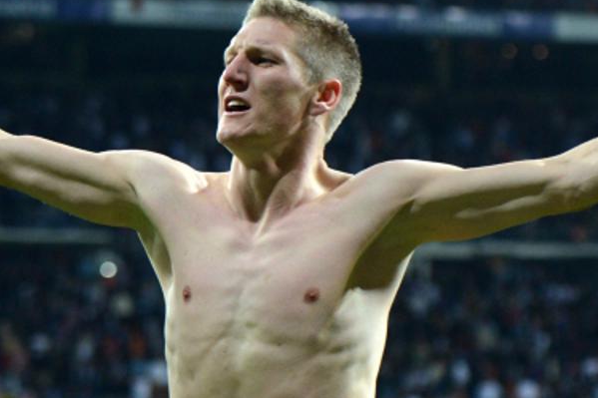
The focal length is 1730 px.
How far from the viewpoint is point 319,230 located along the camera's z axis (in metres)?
4.28

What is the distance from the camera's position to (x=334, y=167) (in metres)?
31.1

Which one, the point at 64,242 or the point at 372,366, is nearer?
the point at 372,366

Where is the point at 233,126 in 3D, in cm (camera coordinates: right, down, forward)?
(-16, -18, 427)

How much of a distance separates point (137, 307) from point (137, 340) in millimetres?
776

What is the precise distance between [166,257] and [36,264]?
27.1 m

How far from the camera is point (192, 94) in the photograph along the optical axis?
3361 cm

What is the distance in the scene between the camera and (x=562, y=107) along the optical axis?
113 feet

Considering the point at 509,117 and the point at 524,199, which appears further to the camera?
the point at 509,117

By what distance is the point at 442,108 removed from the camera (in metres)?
34.0

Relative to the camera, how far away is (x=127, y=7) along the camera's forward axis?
3067cm

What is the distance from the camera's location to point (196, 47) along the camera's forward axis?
32645 mm

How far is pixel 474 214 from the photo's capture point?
165 inches

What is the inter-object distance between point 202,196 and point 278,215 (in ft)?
0.73

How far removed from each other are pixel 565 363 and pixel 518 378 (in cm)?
100

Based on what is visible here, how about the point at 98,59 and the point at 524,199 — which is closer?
the point at 524,199

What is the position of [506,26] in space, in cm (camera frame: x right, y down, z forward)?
(376, -313, 3167)

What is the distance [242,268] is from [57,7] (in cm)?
2688

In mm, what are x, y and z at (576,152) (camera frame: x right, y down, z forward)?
(664, -112, 4180)

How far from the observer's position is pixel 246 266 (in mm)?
4284

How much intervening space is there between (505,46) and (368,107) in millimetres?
2859
